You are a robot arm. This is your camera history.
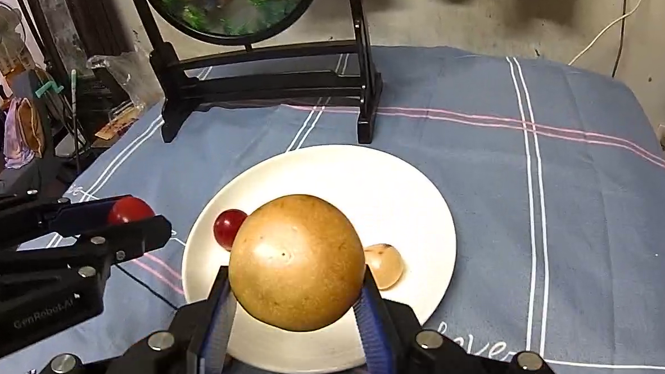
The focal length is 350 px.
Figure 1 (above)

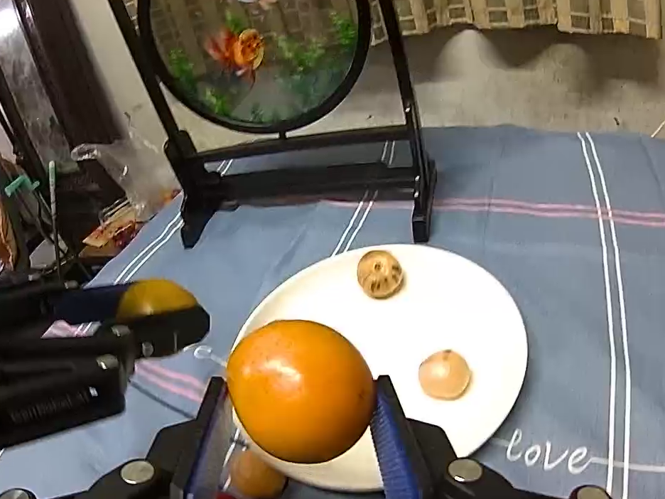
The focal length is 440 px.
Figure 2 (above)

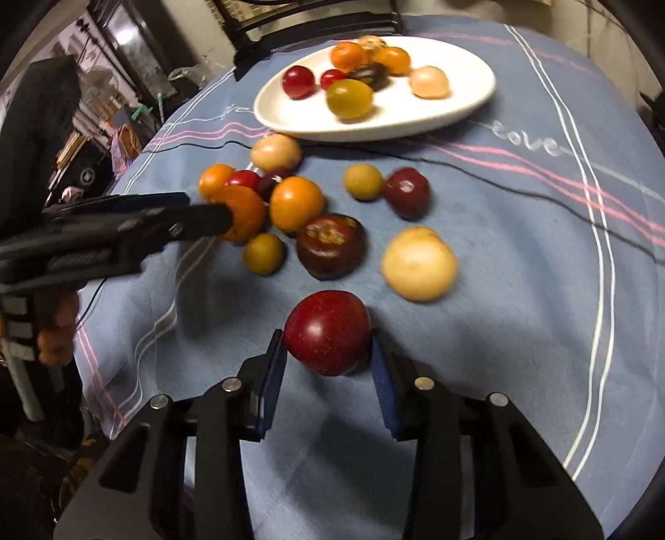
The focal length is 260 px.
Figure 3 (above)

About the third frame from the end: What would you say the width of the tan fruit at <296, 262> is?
0.043 m
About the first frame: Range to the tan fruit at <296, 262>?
0.098 m
